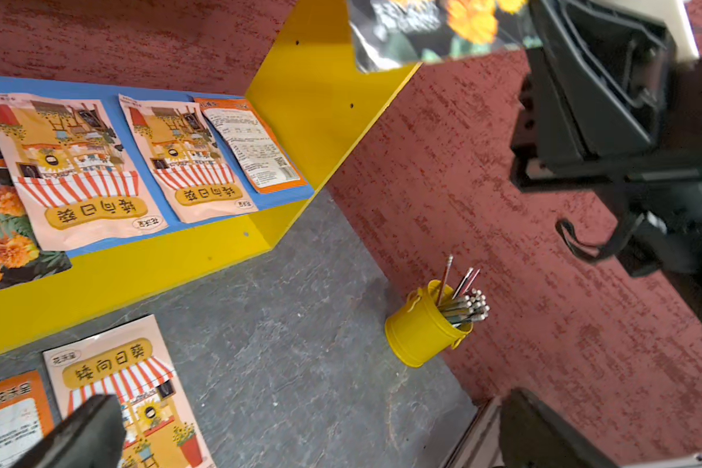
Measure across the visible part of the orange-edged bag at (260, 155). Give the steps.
Real size ~ 16.7 cm
Opposite edges: (221, 98), (283, 189)
Apparent size = sqrt((283 - 221)**2 + (189 - 98)**2) = 110 px
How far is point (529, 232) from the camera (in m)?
0.708
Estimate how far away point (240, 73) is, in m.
0.834
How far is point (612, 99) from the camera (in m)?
0.162
